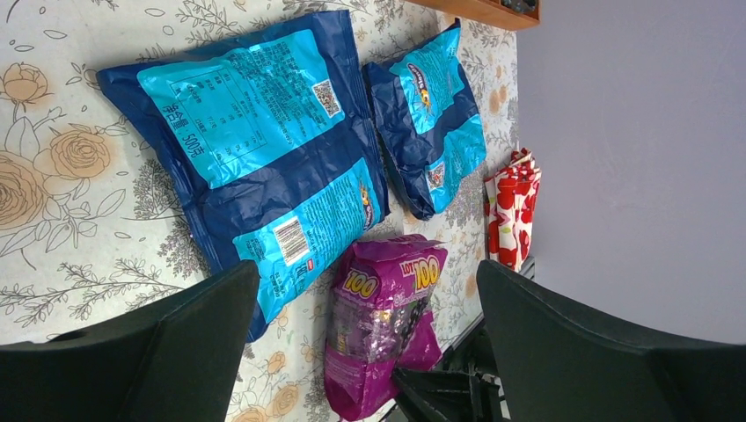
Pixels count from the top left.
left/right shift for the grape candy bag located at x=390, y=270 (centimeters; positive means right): +1.5
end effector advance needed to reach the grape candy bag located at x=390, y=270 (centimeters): 9.5
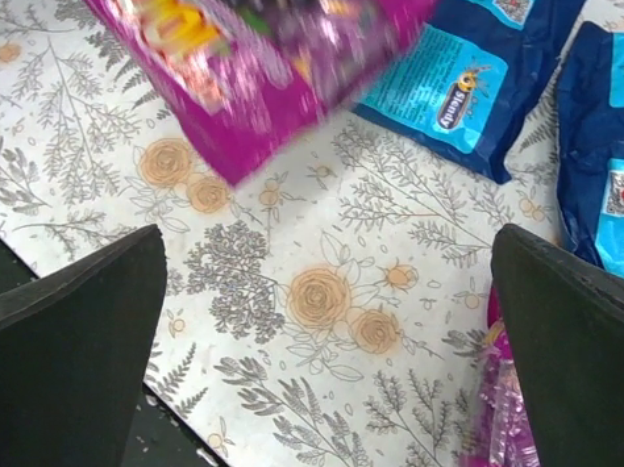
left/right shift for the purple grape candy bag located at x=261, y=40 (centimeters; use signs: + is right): -3.0
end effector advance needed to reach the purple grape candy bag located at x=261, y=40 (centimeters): 12.0
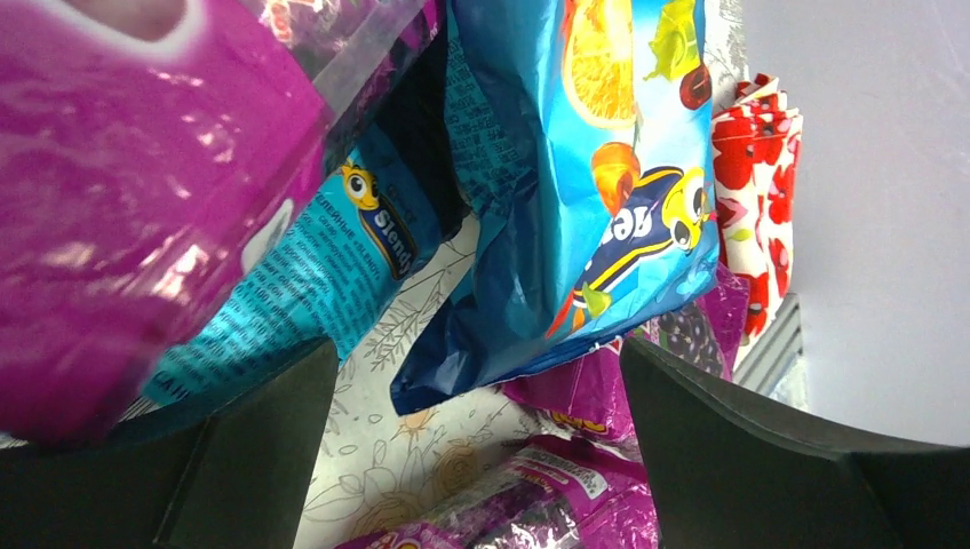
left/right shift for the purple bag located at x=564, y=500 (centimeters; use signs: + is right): +3.3
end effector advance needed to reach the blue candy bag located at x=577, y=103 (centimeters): 2.7
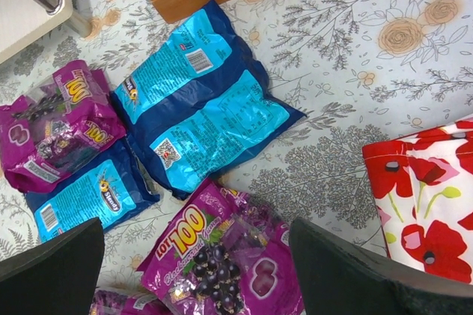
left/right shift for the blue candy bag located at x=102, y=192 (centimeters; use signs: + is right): -11.8
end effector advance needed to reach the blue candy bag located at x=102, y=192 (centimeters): 16.9
